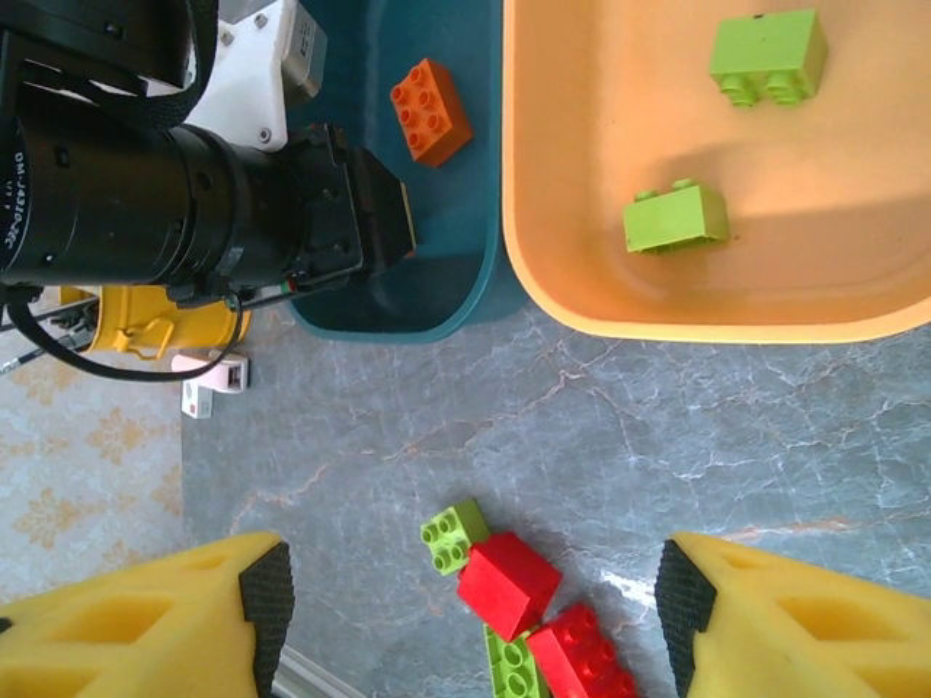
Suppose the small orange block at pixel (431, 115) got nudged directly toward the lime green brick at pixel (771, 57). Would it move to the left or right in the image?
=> right
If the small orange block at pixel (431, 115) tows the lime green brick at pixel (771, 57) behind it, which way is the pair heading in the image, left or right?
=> left
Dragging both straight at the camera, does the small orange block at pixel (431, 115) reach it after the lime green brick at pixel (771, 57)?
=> yes
